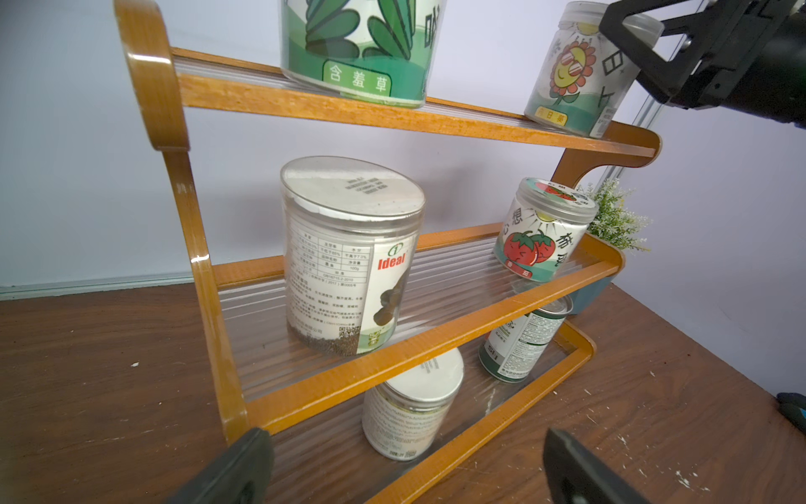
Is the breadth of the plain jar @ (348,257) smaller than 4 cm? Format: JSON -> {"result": false}
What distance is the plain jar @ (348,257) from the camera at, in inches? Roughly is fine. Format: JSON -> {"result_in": 6}
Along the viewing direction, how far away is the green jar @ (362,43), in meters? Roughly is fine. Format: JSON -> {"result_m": 0.12}
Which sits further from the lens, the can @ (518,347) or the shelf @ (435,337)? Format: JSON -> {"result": "can"}
